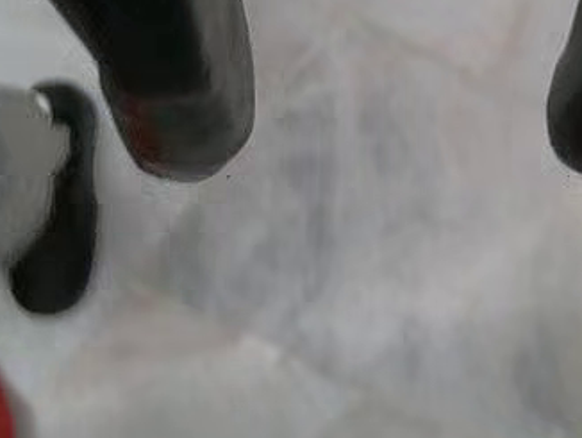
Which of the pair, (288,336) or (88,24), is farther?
(288,336)

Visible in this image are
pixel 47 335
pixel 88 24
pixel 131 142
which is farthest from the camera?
pixel 47 335

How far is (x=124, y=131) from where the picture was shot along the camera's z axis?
8.5 cm

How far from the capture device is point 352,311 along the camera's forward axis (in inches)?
24.17

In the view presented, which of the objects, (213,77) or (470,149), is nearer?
(213,77)

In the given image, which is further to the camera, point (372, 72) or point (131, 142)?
point (372, 72)

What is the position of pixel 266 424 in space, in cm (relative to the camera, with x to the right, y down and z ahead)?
(-1.9, 16.7, 59.6)

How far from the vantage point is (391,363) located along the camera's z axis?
612mm

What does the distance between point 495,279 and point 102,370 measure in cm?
34.3

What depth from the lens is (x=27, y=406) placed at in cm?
58.3

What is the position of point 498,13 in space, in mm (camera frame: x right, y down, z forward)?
(203, -200, 660)

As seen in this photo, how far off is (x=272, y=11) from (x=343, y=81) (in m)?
0.09

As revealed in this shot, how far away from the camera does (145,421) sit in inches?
23.18

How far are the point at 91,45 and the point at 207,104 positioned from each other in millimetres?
16

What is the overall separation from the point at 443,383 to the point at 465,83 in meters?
0.27

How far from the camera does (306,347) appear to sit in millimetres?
607

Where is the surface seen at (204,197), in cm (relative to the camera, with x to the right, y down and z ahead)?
(-7.4, -1.9, 61.5)

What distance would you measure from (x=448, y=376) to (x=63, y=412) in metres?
0.32

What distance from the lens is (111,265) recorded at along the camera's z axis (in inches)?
23.72

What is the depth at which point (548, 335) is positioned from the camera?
0.63m

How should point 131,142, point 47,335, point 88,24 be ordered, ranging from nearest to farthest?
point 88,24, point 131,142, point 47,335

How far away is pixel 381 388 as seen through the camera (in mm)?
608

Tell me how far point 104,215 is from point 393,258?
0.25m
